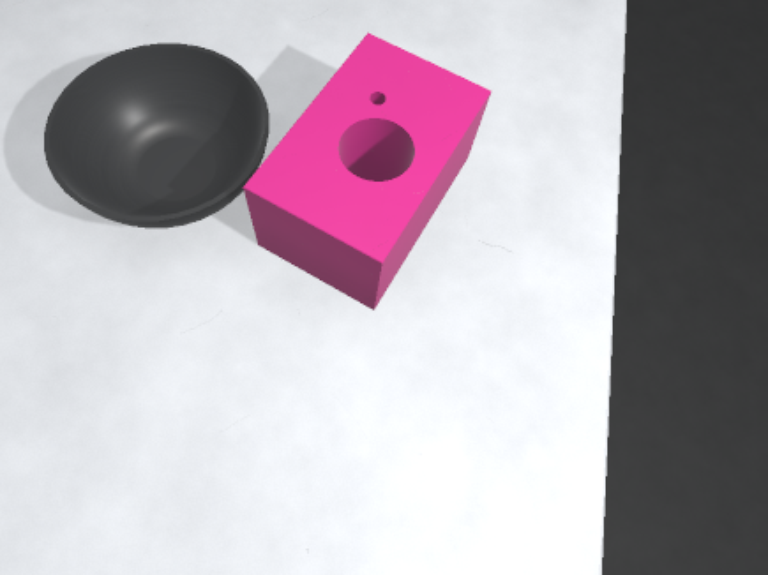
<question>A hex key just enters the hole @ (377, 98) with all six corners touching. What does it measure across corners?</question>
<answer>1 centimetre.</answer>
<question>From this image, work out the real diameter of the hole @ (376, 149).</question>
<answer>4 centimetres.</answer>
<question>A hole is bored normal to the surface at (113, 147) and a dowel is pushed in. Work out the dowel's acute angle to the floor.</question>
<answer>47 deg.</answer>
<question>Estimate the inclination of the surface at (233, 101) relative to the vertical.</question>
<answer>30 deg.</answer>
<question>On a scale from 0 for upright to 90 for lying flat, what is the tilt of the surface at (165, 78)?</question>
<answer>28 deg.</answer>
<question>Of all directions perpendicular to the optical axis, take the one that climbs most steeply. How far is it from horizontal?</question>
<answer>23 deg.</answer>
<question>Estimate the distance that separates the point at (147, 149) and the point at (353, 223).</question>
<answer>17 centimetres.</answer>
